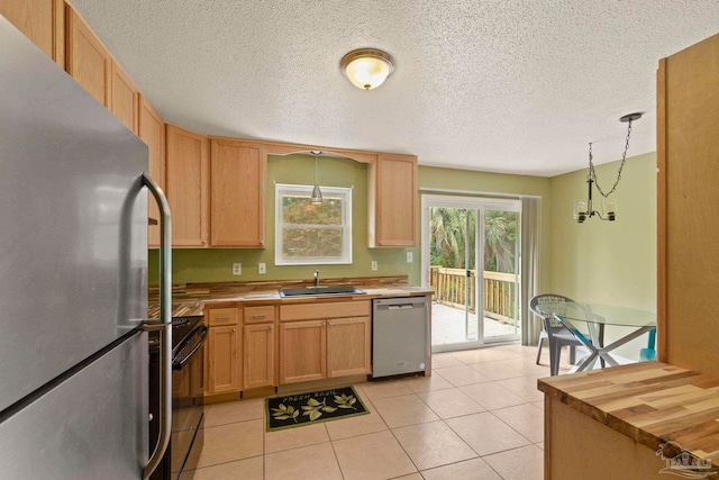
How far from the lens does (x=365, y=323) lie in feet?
10.7

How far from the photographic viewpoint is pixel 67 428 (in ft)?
1.86

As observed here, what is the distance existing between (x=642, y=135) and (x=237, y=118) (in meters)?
3.70

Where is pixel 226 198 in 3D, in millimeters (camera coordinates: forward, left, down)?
(3113, 1317, -411)

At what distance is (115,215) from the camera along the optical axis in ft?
2.40

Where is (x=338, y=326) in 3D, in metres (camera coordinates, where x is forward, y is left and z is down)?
(3.16, 0.21, 0.87)

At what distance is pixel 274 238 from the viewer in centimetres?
355

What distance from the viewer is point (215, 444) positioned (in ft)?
7.41

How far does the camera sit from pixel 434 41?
64.1 inches

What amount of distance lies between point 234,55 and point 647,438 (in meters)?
2.30

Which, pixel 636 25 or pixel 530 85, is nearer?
pixel 636 25

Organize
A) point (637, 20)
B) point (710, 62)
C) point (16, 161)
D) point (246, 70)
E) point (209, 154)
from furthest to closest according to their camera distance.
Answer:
point (209, 154) → point (246, 70) → point (637, 20) → point (710, 62) → point (16, 161)

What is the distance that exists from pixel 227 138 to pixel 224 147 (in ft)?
0.31

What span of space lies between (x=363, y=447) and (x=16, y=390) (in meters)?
2.22

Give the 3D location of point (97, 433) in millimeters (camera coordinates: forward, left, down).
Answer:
(654, 545, 402)

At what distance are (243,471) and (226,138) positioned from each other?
276cm

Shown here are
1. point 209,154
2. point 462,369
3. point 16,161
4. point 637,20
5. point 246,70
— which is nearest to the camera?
point 16,161

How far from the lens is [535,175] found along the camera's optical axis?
4.64 meters

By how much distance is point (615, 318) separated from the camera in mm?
2857

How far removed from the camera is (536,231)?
4.61 metres

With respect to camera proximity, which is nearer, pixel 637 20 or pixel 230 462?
pixel 637 20

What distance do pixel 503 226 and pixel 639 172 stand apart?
1589mm
